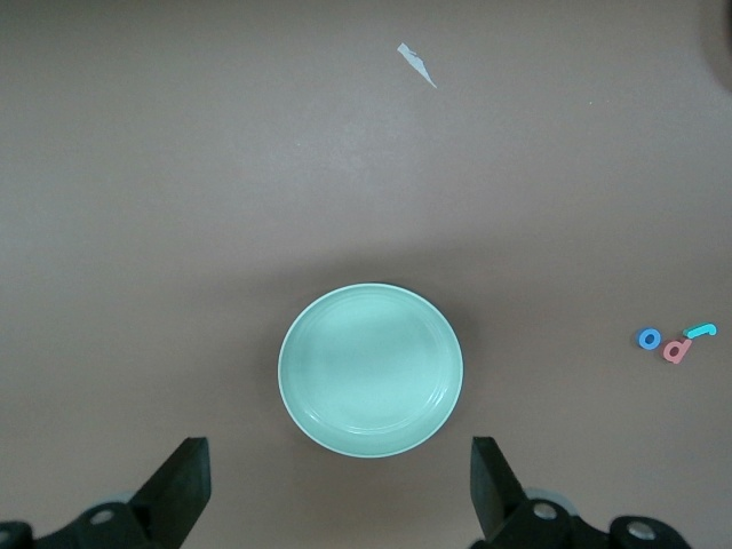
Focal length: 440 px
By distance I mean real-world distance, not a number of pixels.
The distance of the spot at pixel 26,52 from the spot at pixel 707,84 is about 68.8 centimetres.
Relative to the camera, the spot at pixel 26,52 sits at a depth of 43.6 centimetres.
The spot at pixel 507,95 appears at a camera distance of 45.3 centimetres.
